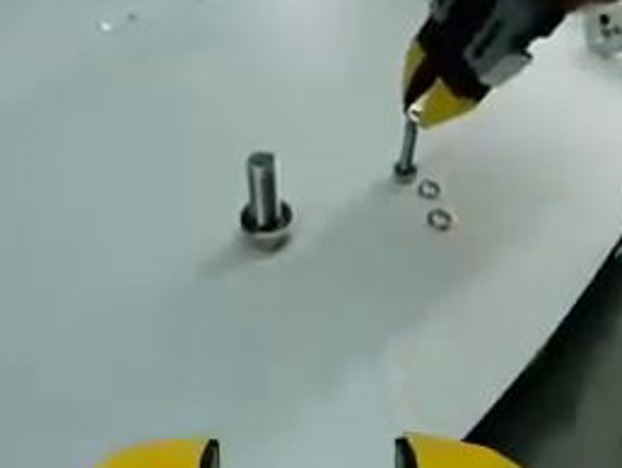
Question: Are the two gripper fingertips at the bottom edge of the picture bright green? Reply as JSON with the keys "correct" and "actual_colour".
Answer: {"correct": false, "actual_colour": "yellow with black"}

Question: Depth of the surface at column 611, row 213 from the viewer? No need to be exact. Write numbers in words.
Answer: Fifteen inches

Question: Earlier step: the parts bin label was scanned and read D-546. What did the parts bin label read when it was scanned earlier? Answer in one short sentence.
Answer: The parts bin label read D-546.

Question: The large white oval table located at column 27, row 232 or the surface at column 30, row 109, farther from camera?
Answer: The surface at column 30, row 109

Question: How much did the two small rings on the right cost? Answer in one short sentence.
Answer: I can't tell their price from a photo.

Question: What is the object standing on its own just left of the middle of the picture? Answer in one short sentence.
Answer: It is a metal bolt standing upright on its head.

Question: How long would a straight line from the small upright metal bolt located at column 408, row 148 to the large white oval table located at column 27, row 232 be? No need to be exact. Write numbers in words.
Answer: Twelve inches

